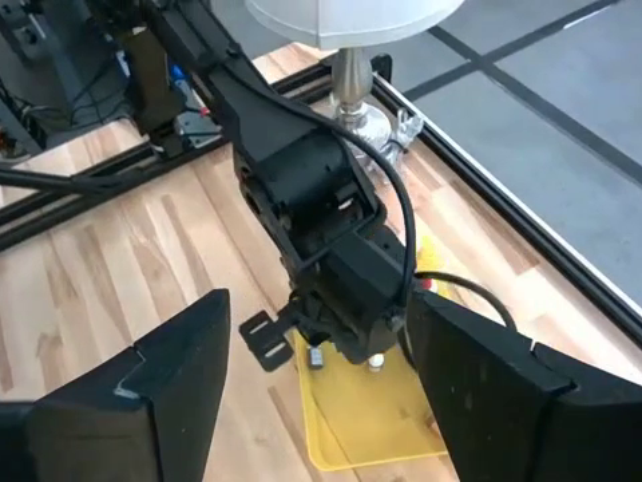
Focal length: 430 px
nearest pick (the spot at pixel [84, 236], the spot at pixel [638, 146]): the spot at pixel [84, 236]
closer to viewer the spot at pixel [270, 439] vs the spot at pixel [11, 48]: the spot at pixel [270, 439]
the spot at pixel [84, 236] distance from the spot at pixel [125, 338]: 203 mm
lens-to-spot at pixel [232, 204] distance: 684 mm
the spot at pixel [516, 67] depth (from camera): 2086 mm
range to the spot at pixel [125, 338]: 571 mm
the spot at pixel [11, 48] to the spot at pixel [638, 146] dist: 2858 mm
